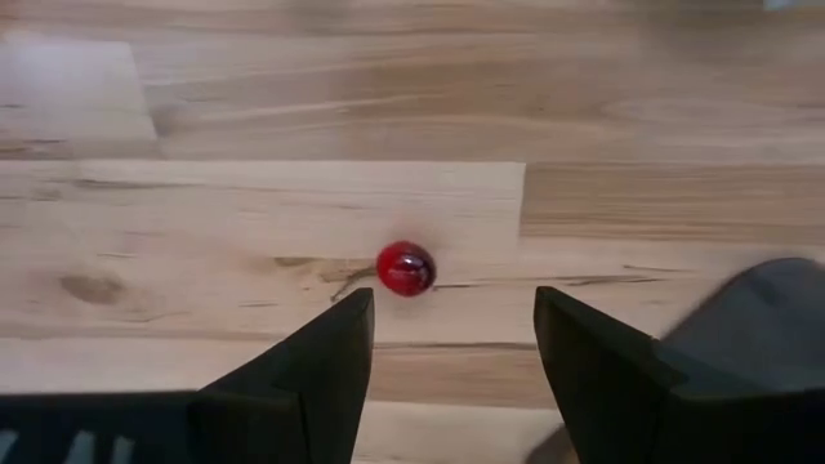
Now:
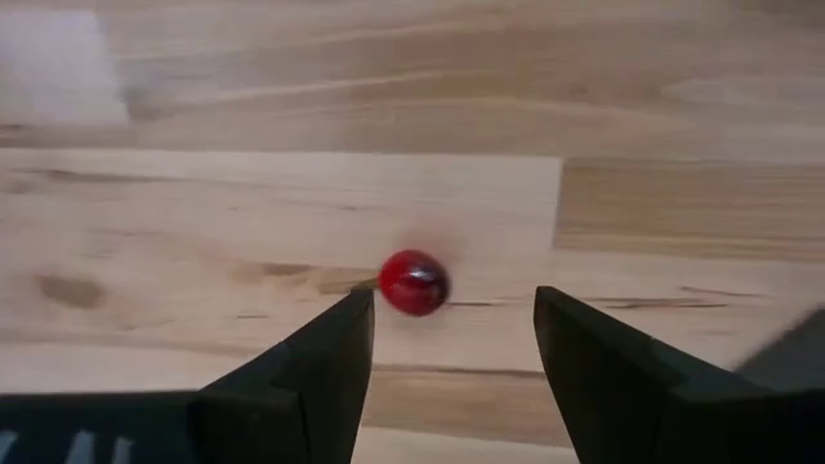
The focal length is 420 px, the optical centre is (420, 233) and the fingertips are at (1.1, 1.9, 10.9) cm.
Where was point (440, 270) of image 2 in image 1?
[427, 258]
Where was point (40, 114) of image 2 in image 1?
[68, 130]
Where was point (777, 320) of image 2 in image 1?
[702, 290]
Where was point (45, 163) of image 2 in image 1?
[73, 173]
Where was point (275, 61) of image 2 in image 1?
[282, 85]
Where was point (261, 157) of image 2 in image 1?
[269, 166]
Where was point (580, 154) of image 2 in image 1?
[539, 159]
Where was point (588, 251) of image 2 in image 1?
[549, 238]
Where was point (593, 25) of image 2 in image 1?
[546, 58]
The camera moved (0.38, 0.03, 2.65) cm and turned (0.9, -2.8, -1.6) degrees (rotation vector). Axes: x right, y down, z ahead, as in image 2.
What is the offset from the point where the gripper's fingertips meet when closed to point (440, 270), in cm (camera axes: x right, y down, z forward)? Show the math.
Match in image 1: (427, 258)
Lens distortion: small
Without the rotation = (427, 258) rotated by (-0.9, 2.8, 1.6) degrees = (447, 265)
Parallax in x = 447 - 440 = 7 px, too small to triangulate
Depth ≈ 14.0 cm
Right of the camera = (x - centre x) × depth / focal length = (440 - 420) × 14.0 / 420 = 0.7 cm
Down from the camera = (y - centre y) × depth / focal length = (270 - 233) × 14.0 / 420 = 1.2 cm
From the fingertips = (right, down, depth) - fingertips = (0.7, 1.2, 14.0) - (1.1, 1.9, 10.9) = (-0.4, -0.7, 3.1) cm
Between the fingers? no
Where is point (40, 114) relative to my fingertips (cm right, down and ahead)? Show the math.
Match in image 1: (68, 130)
Lens distortion: small
Without the rotation = (68, 130) rotated by (-0.9, 2.8, 1.6) degrees = (106, 132)
Parallax in x = 106 - 40 = 66 px
Pixels from centre = 106 - 420 = -314 px
Depth = (focal length × move right - pixels from centre × move ahead) / parallax = (420 × 0.38 - (-314) × 2.65) / 66 = (159.6 - (-832.1)) / 66 = 991.7 / 66 = 15.0 cm
Right of the camera ≈ -13.8 cm
Down from the camera ≈ -4.3 cm
From the fingertips = (right, down, depth) - fingertips = (-13.8, -4.3, 15.0) - (1.1, 1.9, 10.9) = (-14.9, -6.2, 4.1) cm
Between the fingers? no
